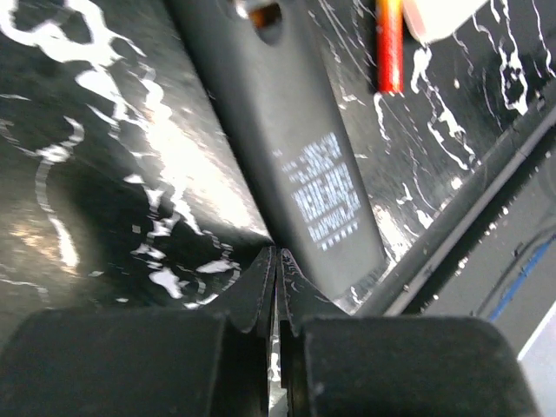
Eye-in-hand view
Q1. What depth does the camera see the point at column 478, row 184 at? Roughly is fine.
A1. Somewhere near 0.24 m.

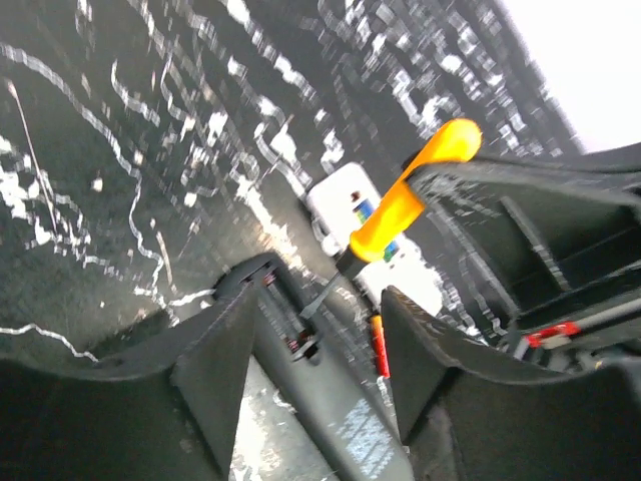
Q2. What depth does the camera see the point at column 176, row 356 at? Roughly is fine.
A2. Somewhere near 0.08 m.

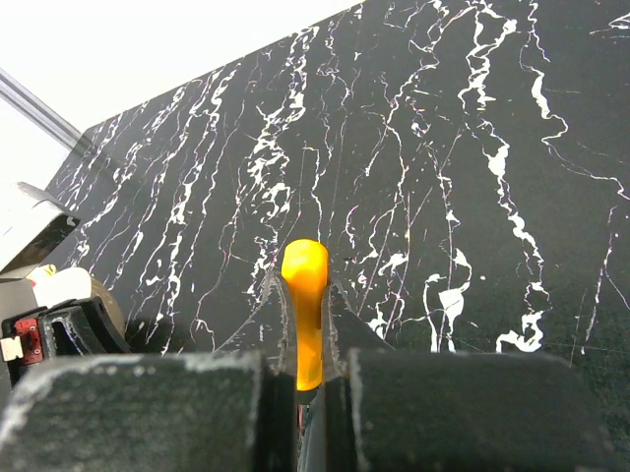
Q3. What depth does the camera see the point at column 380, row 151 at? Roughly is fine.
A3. Somewhere near 0.33 m.

